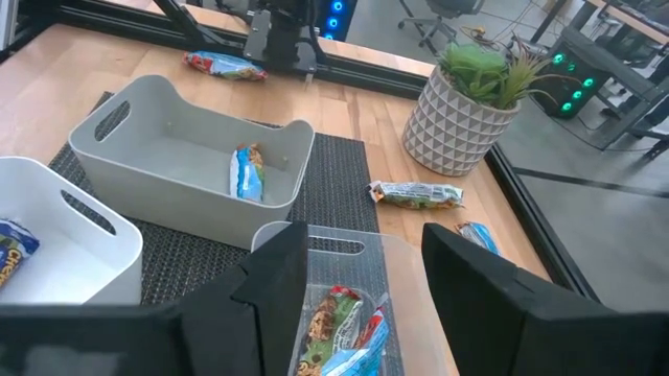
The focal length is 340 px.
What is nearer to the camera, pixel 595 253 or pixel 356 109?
pixel 356 109

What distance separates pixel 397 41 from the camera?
10.600ft

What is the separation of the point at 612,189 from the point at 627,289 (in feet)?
3.364

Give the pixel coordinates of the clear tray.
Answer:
(365, 251)

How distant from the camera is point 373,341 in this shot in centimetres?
26.2

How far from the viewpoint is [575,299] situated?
0.201 ft

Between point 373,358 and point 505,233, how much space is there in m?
0.308

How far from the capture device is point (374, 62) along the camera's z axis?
0.720 metres

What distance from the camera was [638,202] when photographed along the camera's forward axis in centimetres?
247.5

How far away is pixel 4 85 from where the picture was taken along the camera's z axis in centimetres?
40.8

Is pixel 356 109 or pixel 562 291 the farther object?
pixel 356 109

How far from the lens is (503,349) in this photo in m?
0.064

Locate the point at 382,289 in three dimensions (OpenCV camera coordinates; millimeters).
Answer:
(49, 105, 343)

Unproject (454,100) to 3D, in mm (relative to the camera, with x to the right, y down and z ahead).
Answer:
(158, -114, 444)

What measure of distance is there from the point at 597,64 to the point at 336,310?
11.956 ft

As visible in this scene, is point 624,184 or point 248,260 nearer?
point 248,260

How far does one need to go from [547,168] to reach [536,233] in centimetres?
237.3

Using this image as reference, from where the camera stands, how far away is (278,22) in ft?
1.832
